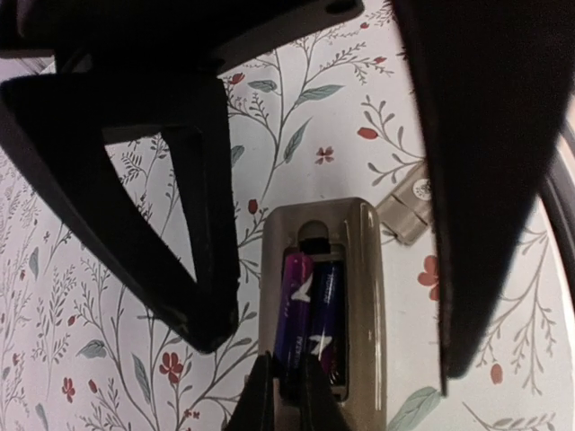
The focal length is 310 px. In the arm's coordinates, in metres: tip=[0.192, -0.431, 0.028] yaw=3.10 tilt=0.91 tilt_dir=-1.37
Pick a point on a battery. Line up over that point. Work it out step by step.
Battery: pixel (292, 332)
Where the gripper would land: (286, 366)
Error right in the image ≈ 0.003 m
Error up in the image ≈ 0.012 m
Image right, in the arm's axes = (cos(yaw), sin(yaw)) = (cos(3.10), sin(3.10)) = (-0.999, 0.042)
Image up, in the arm's axes = (-sin(yaw), cos(yaw)) = (-0.042, -0.999)
Move = error right * image right + error up * image up = 0.003 * (-0.999, 0.042) + 0.012 * (-0.042, -0.999) = (-0.004, -0.012) m
Goal = tip + move = (0.192, -0.431) + (-0.004, -0.012) = (0.188, -0.443) m
Distance to move = sqrt((-0.004)^2 + (-0.012)^2) = 0.013 m
Lined up to begin with (within 0.02 m)? 0.013 < 0.02, so yes
